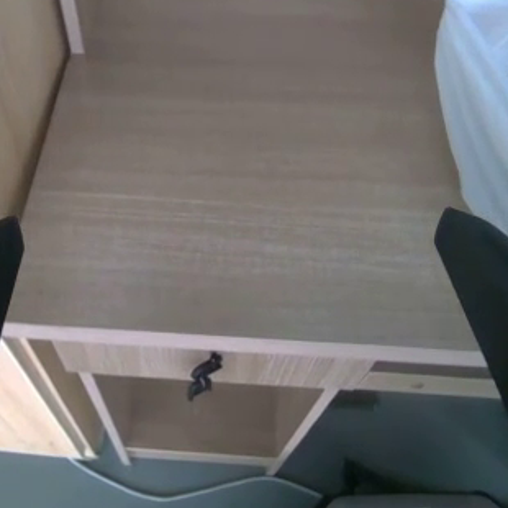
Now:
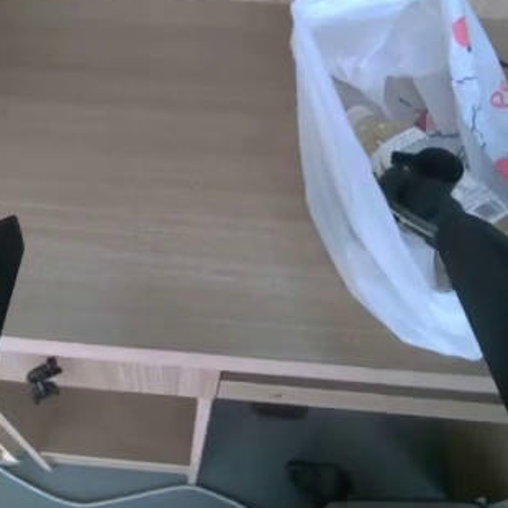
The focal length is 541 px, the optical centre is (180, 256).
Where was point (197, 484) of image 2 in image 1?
[276, 475]
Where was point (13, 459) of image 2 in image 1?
[92, 454]
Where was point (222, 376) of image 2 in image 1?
[374, 366]
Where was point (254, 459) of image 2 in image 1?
[331, 450]
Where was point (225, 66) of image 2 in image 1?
[343, 56]
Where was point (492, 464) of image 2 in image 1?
out of view
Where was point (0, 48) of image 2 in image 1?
[115, 43]
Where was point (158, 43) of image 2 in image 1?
[271, 35]
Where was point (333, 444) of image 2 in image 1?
[408, 434]
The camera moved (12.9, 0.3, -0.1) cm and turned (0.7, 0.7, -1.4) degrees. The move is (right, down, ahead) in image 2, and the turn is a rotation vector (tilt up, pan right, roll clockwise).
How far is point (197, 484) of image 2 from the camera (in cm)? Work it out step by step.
Same point in image 1: (276, 475)
Lens distortion: small
Corrected for the turn = (276, 475) rotated by (-0.7, -0.7, 1.4) degrees = (264, 484)
Parallax in x = 264 - 197 = 67 px
Pixels from centre = 264 - 180 = 84 px
Depth = (focal length * move right - pixels from centre * move ahead) / parallax = (541 * 12.9 - 84 * (-0.1)) / 67 = (6978.9 - (-8.4)) / 67 = 6987.3 / 67 = 104.3 cm
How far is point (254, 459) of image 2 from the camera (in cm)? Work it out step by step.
Same point in image 1: (331, 450)
Lens distortion: small
Corrected for the turn = (331, 450) rotated by (-0.7, -0.7, 1.4) degrees = (320, 460)
Parallax in x = 320 - 254 = 66 px
Pixels from centre = 320 - 180 = 140 px
Depth = (focal length * move right - pixels from centre * move ahead) / parallax = (541 * 12.9 - 140 * (-0.1)) / 66 = (6978.9 - (-14)) / 66 = 6992.9 / 66 = 106.0 cm
